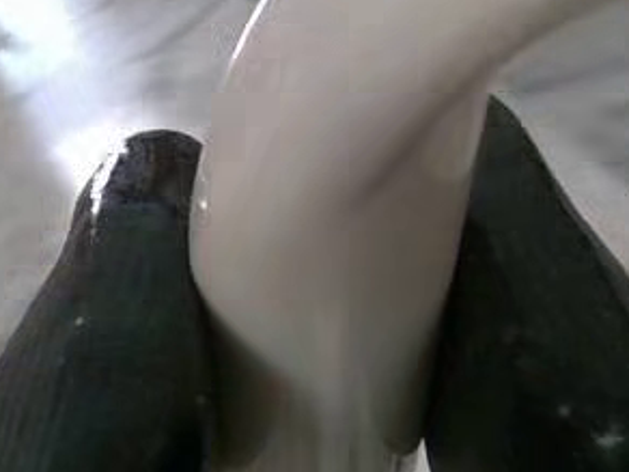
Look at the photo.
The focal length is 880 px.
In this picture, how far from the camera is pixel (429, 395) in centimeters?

~7.6 centimeters

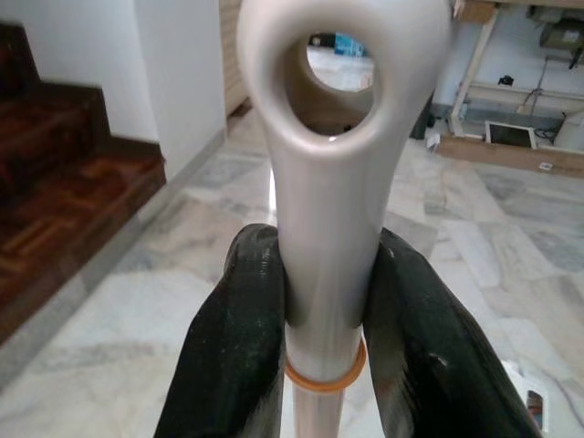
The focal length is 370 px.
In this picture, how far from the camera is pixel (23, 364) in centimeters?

~83.8 centimeters

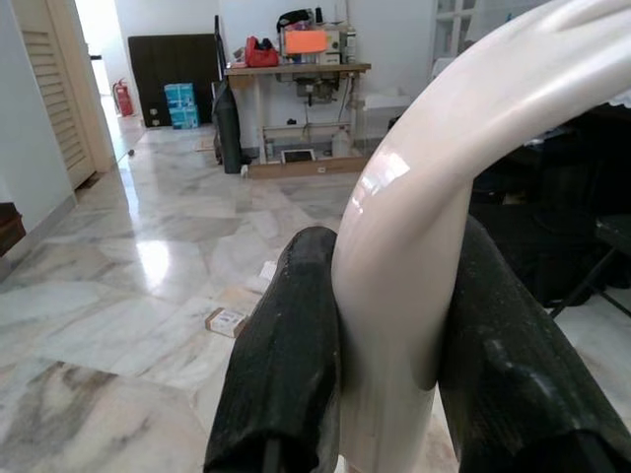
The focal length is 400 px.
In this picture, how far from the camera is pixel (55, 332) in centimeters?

~131.5 centimeters

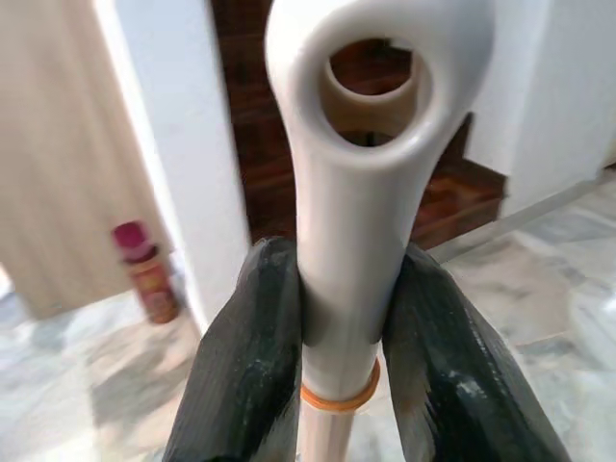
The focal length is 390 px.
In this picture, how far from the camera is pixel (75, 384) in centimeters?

~97.6 centimeters

